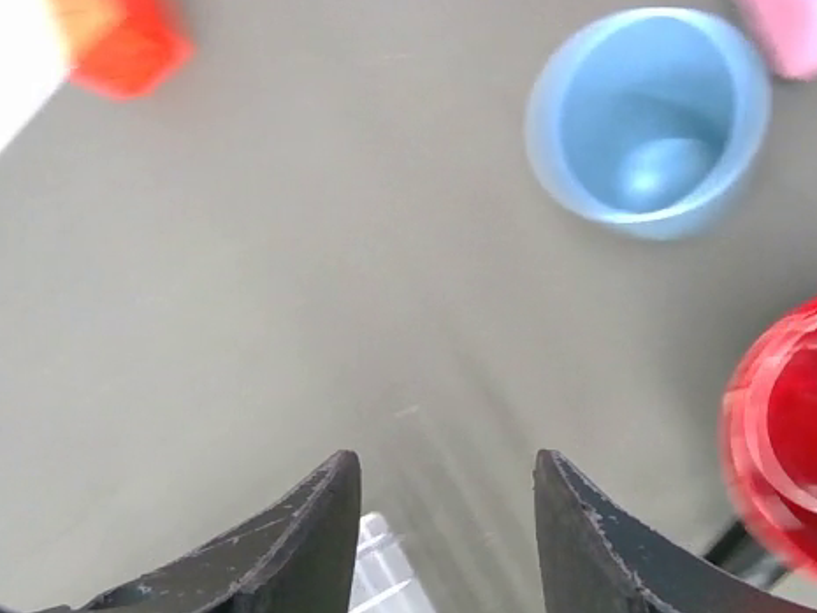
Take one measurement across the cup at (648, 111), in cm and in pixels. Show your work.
True size ≈ 8.3 cm
Edges: (604, 225), (688, 9)
Apparent size = √((688 − 604)² + (225 − 9)²) = 232 px
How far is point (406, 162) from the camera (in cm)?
40.9
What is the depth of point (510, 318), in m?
0.382
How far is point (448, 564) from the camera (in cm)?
39.3
